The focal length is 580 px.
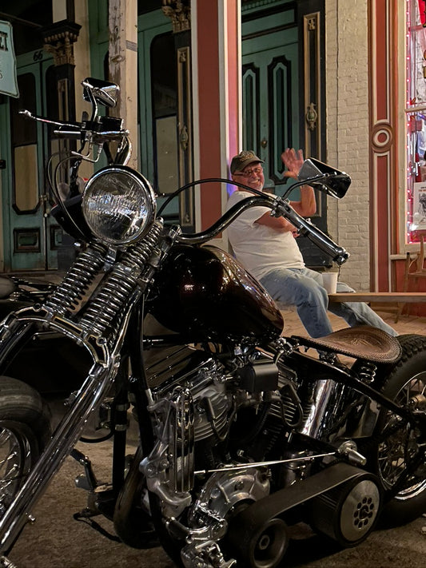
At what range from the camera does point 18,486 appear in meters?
1.25

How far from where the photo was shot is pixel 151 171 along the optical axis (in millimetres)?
8414

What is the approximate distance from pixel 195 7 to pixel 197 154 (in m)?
1.08

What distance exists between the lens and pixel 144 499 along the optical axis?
1.44m

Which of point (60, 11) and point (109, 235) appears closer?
point (109, 235)

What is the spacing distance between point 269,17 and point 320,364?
703 cm

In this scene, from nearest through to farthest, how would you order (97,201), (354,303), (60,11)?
(97,201) < (354,303) < (60,11)

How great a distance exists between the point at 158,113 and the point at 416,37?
11.6 feet

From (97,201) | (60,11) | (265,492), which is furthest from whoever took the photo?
(60,11)

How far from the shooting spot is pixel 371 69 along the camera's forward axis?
22.3 ft

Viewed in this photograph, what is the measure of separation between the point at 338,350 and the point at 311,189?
1563mm

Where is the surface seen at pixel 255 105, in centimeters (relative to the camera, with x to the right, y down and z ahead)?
(57, -240, 784)

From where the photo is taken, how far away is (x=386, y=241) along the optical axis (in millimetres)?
6762

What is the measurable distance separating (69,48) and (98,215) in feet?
27.4

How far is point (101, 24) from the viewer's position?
8.70m

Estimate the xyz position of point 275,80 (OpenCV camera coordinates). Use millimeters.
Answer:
(819, -2677, 7680)

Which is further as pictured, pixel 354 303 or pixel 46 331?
pixel 354 303

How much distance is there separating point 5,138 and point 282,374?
9608mm

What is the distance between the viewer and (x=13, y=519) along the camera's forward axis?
1199 millimetres

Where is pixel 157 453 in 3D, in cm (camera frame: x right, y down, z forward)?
(-13, 40, 137)

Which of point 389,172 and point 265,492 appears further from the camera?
point 389,172

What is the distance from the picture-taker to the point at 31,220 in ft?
31.7

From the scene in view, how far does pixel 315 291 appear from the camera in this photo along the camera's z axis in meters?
2.98
